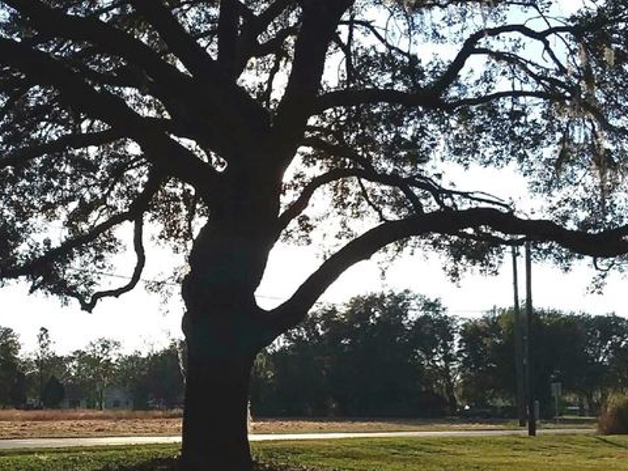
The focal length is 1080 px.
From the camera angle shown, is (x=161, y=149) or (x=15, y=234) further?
(x=15, y=234)

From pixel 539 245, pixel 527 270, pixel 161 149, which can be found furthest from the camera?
pixel 527 270

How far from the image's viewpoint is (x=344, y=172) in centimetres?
1670

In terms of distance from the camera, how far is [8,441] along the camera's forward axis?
99.1 feet

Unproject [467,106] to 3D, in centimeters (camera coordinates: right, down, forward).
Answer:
(215, -182, 1572)

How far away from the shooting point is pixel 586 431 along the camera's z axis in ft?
170

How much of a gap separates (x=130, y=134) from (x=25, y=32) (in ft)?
8.39

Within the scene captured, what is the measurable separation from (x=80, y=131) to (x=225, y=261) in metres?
3.63

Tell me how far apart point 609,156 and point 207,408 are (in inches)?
252

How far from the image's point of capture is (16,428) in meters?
43.9

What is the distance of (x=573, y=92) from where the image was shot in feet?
49.3

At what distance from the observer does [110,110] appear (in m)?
12.6

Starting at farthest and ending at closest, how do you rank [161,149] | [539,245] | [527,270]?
[527,270], [539,245], [161,149]

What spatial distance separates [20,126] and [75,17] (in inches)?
153

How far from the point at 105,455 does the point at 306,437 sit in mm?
15611

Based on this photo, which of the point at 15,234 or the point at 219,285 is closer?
the point at 219,285

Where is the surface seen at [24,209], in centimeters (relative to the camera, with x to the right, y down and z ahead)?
(-478, -43, 1747)

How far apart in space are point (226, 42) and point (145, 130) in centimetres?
279

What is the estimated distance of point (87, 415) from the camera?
69263mm

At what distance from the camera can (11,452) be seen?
23646mm

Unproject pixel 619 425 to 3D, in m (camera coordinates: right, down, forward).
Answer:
(13.29, 8.37, 48.76)

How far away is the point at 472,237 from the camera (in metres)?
16.7

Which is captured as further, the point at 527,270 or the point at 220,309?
the point at 527,270
